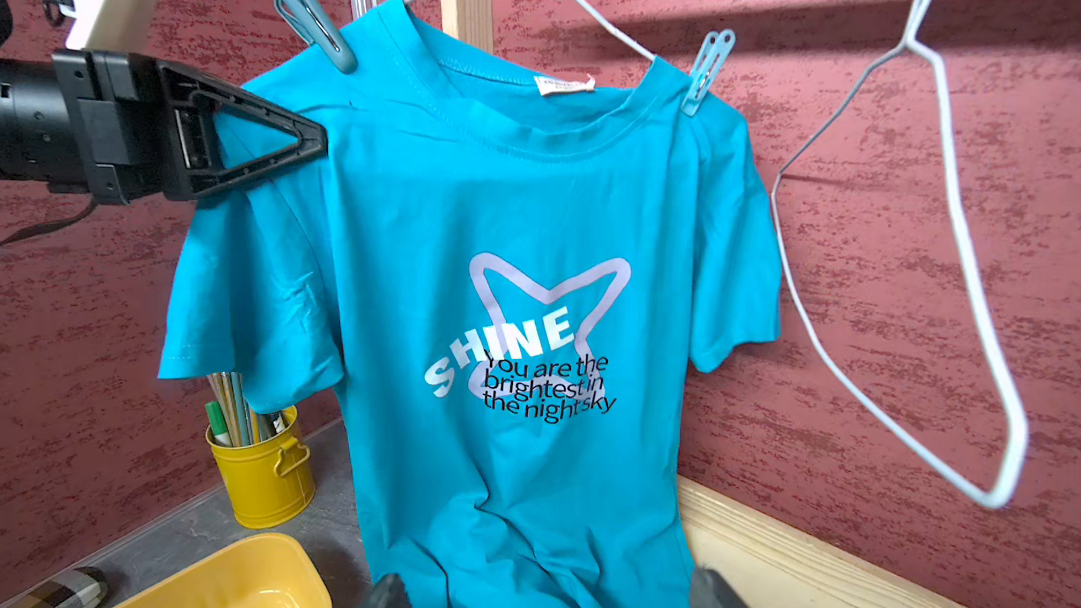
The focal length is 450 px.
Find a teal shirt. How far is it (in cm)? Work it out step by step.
Position in the image: (517, 248)
Edges: (178, 269), (682, 392)
Size in the image = sqrt((682 - 178)**2 + (392 - 269)**2) = 519 px
Actual size ~ 40.6 cm
Depth = focal length * actual size / size in the image = 450 * 40.6 / 519 = 35.2 cm
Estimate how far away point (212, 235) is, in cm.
27.1
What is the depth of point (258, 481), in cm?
52.4
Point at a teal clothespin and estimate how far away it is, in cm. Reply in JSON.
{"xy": [297, 4], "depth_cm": 26.0}
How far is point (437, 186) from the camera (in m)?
0.331
